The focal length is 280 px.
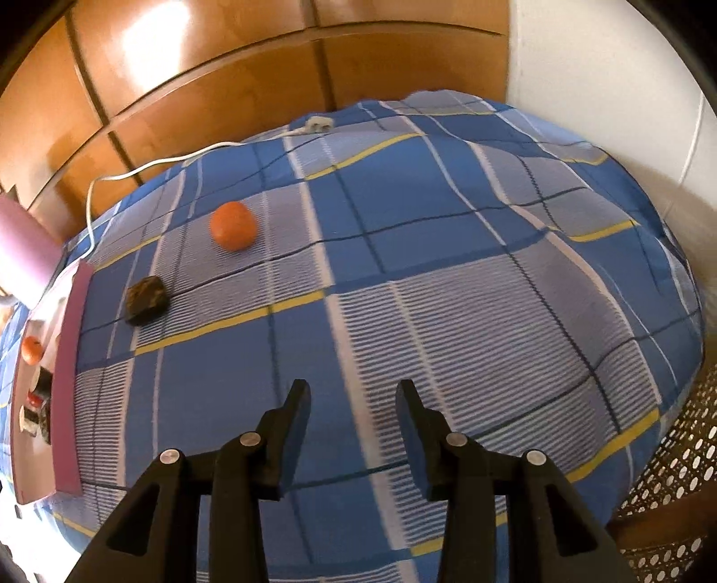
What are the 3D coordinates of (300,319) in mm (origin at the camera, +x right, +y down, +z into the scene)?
(-32, 4, 165)

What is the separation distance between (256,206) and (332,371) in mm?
188

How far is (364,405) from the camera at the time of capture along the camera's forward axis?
0.129 metres

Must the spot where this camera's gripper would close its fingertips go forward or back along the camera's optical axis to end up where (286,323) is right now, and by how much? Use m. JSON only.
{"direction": "forward", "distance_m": 0.035}

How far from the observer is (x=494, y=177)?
0.206 meters

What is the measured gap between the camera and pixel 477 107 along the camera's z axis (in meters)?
0.332

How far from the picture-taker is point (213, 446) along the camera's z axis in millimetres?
125

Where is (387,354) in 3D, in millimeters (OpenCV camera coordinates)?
(18, 22, 143)

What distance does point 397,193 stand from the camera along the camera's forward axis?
223 millimetres

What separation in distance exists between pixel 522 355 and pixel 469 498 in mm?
104

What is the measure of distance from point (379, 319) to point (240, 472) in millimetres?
113

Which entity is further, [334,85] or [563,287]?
[334,85]

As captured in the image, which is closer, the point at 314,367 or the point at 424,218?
the point at 314,367

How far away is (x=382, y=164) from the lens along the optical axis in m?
0.236

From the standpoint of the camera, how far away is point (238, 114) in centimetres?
34.4

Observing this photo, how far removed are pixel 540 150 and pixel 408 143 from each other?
213 millimetres

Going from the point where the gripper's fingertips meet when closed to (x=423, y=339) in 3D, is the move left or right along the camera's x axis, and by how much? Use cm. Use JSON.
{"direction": "right", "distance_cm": 3.7}

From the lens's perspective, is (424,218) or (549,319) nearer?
(549,319)

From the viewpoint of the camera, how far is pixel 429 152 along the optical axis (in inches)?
8.71

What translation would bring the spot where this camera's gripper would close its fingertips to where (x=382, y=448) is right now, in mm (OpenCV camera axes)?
(13, 26, -14)

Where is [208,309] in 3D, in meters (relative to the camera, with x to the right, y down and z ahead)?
(-0.105, -0.003, 0.182)

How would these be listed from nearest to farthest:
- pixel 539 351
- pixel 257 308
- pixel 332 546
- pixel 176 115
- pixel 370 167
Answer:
pixel 332 546, pixel 539 351, pixel 257 308, pixel 370 167, pixel 176 115

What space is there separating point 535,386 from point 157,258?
336 mm

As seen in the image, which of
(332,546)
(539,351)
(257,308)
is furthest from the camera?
(257,308)

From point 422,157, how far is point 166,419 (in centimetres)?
29.5

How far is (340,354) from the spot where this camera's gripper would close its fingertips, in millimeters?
24

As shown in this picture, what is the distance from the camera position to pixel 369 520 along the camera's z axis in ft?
0.316
